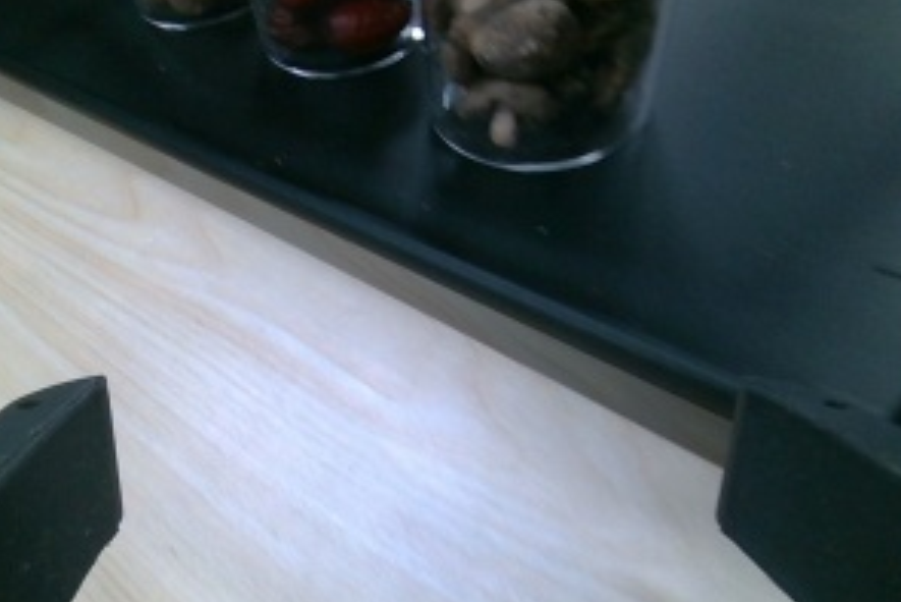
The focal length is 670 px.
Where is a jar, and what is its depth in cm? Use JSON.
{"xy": [542, 59], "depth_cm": 16.2}
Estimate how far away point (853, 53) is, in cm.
19.6
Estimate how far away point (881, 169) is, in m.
0.169
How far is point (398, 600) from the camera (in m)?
0.134
